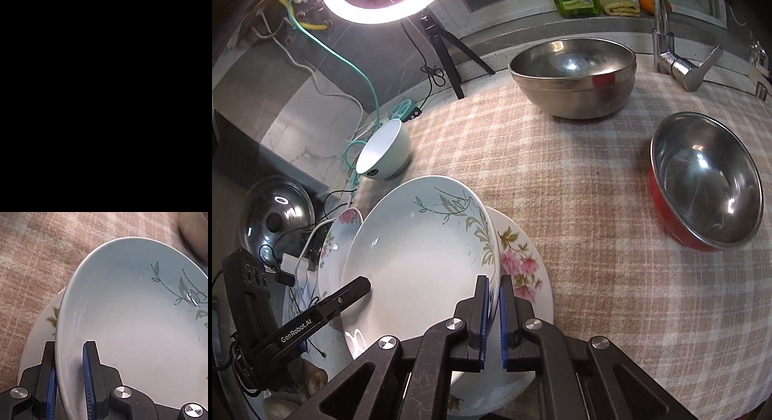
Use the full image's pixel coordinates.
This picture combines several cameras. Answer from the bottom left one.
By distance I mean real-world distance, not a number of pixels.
The distance separating the spot at pixel <130, 321> and the spot at pixel <93, 359> is roughly 72mm.
The distance separating the spot at pixel <175, 259> and the spot at pixel <195, 399> is roughly 122mm.
The distance separating the spot at pixel <7, 252> and the spot at pixel <79, 408> is roughly 143mm.
The spot at pixel <195, 399> is at a depth of 180mm.
The camera is separated from the spot at pixel <175, 259> by 191mm.
Of the spot at pixel <130, 321> and the spot at pixel <93, 359>, the lower depth value goes to the spot at pixel <93, 359>.
The camera is separated from the spot at pixel <79, 408> by 112mm.
